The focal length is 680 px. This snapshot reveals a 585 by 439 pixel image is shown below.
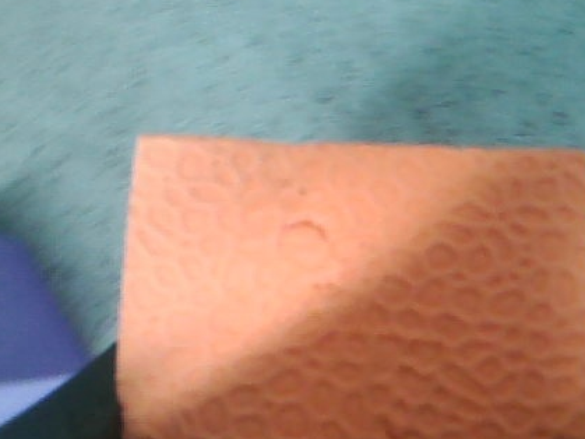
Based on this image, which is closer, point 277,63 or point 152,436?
point 152,436

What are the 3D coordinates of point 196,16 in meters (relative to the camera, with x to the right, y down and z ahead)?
(-0.037, -0.079, 0.267)

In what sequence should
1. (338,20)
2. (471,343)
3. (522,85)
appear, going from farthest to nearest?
(338,20) > (522,85) > (471,343)

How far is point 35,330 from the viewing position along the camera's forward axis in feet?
0.776

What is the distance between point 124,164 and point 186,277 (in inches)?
7.40

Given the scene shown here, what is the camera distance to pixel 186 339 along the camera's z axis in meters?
0.087

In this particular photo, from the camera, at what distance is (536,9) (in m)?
0.231

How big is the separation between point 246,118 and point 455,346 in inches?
7.23

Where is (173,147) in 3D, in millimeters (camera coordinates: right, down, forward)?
(-15, -9, 89)

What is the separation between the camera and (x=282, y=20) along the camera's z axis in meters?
0.257

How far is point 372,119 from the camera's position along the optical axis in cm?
24.2

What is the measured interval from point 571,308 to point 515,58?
6.56 inches

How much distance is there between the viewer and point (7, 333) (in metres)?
0.224

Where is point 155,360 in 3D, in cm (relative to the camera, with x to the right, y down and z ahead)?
(-1.7, 1.7, 8.7)

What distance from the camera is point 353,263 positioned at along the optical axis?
0.282 ft

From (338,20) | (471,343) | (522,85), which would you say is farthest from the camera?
(338,20)

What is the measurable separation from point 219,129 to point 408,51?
75 mm

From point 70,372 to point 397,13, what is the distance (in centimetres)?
16.6

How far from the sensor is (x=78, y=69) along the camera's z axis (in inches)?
10.95

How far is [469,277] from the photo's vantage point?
85 mm

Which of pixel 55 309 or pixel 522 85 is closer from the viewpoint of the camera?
pixel 522 85

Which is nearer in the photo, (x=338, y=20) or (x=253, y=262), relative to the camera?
(x=253, y=262)

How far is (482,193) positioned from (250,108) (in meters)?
0.179
